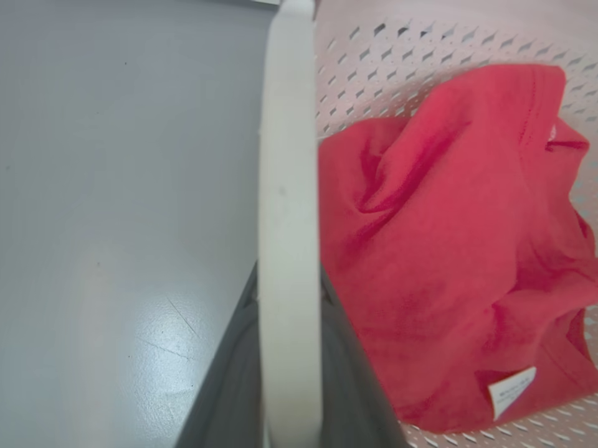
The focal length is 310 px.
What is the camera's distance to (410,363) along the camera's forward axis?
5.62 inches

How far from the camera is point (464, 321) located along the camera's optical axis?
13.6cm

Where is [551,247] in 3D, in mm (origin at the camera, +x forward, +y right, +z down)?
(150, 125, 12)

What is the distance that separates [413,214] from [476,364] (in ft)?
0.267

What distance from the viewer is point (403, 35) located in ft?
0.453

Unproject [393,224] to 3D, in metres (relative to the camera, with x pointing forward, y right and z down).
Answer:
(0.141, 0.044, 0.000)

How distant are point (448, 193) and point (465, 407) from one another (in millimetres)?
108

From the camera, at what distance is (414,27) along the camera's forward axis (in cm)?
13.5

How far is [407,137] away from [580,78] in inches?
4.13

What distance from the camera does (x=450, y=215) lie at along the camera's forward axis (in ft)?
0.461

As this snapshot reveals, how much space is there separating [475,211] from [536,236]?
4.0cm

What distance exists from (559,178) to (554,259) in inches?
2.18

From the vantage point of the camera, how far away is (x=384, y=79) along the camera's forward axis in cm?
16.2

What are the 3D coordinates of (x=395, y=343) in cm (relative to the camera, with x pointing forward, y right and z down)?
(14.4, 4.5, 5.6)

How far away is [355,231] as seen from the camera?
148mm

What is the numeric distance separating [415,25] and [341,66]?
3.7 centimetres

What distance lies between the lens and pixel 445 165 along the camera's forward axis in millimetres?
141

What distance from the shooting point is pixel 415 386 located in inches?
5.74
